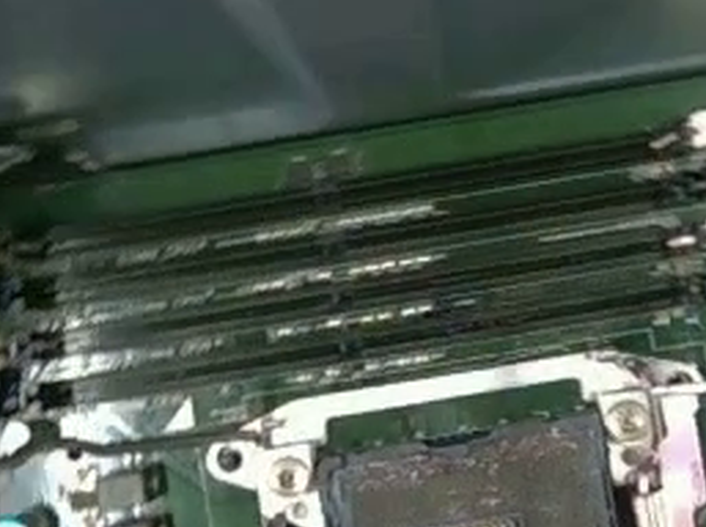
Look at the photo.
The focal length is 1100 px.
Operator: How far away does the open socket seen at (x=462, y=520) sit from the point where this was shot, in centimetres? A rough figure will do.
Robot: 22 cm
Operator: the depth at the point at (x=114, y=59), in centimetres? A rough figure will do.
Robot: 16 cm
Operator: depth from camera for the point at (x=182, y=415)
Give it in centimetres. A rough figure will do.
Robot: 23 cm
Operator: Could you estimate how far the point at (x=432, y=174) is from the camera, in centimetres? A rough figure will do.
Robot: 22 cm
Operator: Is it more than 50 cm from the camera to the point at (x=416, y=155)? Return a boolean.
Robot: false
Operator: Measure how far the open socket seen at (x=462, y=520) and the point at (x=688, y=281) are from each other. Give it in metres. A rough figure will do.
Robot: 0.07 m
